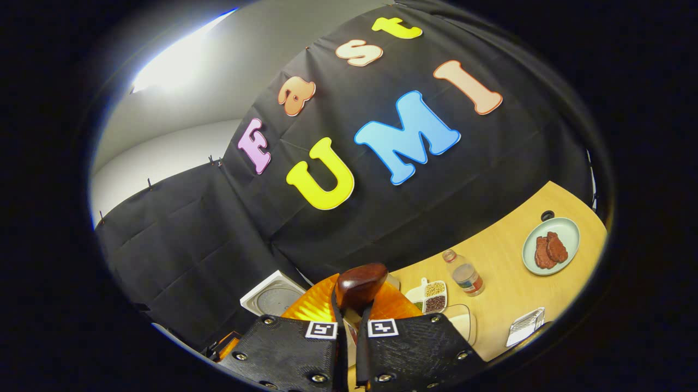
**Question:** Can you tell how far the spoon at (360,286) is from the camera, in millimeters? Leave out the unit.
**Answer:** 85

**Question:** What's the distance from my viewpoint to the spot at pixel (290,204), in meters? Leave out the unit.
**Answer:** 0.888

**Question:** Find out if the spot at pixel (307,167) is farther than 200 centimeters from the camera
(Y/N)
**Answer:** N

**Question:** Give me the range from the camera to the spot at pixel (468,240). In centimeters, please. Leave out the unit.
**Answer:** 56.1

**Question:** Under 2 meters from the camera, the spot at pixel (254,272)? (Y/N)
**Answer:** Y

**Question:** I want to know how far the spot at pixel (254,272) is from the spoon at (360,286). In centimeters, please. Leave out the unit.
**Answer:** 108.6

